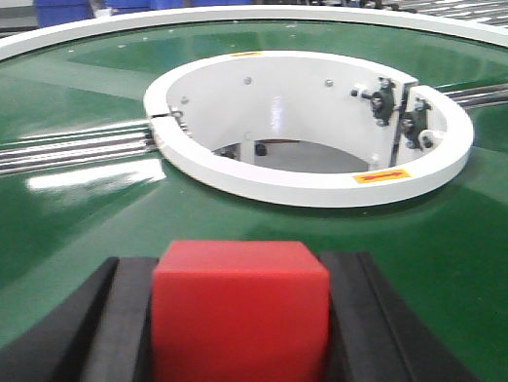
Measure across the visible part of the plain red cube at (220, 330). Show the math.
Real size ≈ 3.5 cm
Edge pixels: (152, 330), (328, 330)
Apparent size = 328 - 152 = 176 px
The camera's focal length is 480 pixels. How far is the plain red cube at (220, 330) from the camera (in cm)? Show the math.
Distance from the camera = focal length * real size / apparent size = 480 * 3.5 / 176 = 9.5 cm
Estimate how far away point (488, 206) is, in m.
0.69
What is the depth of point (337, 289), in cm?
9.9
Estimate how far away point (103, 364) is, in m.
0.08
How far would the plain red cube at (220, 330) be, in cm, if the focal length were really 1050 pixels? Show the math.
Distance from the camera = focal length * real size / apparent size = 1050 * 3.5 / 176 = 20.9 cm
